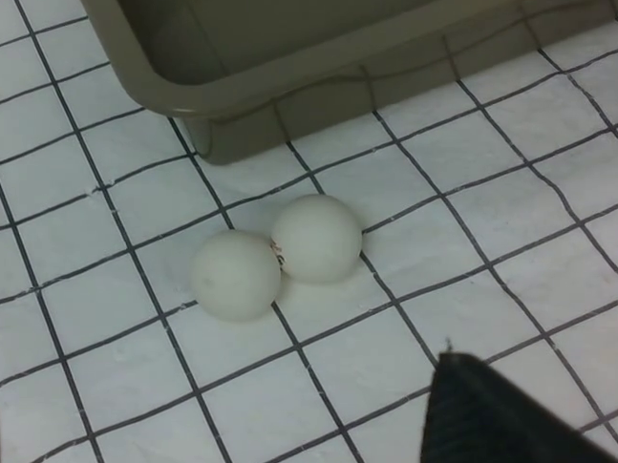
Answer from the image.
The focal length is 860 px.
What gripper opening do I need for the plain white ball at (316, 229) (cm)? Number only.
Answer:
3.9
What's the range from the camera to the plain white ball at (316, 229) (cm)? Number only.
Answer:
36.9
